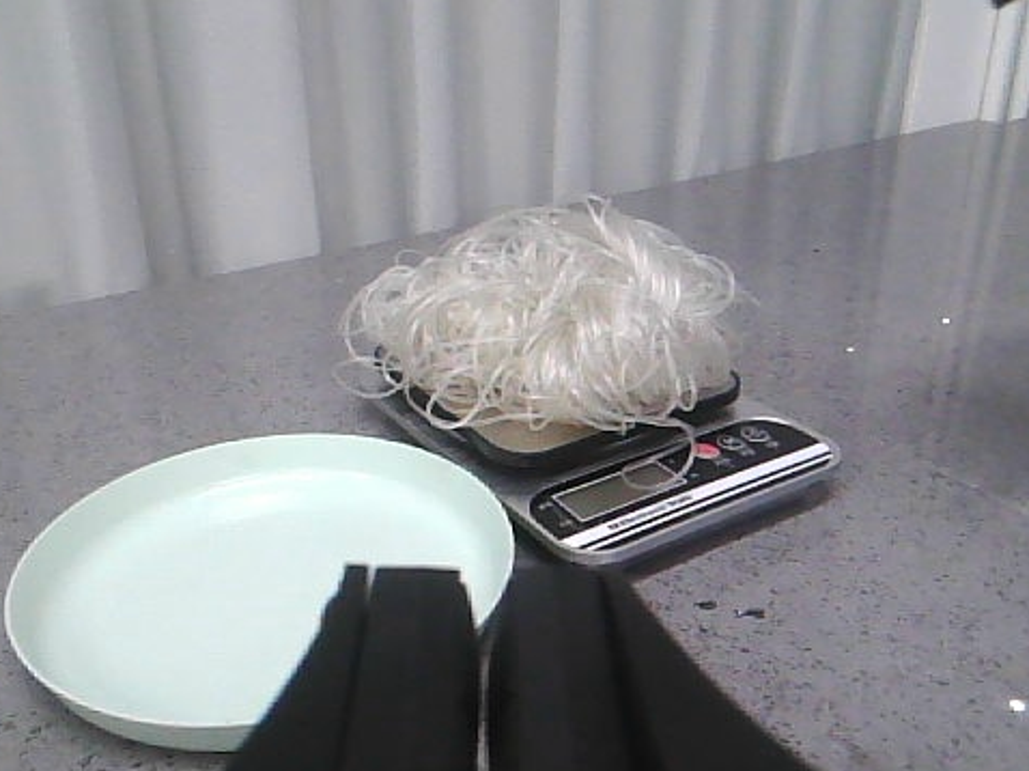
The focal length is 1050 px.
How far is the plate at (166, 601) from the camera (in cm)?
39.5
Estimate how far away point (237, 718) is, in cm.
33.7
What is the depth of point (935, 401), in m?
0.543
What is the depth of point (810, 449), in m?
0.458
